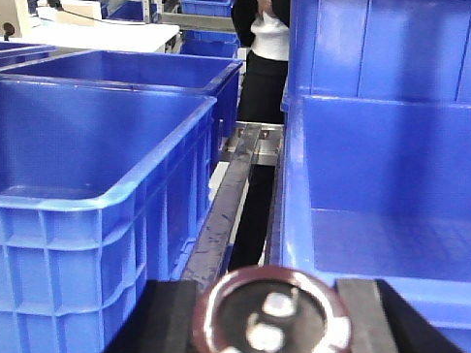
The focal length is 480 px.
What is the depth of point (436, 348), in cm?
8.3
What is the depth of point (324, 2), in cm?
61.4
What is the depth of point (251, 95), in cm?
115.0
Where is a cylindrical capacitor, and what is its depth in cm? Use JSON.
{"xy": [272, 332], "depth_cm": 8.6}
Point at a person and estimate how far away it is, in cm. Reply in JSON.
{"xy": [265, 26], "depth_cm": 108.3}
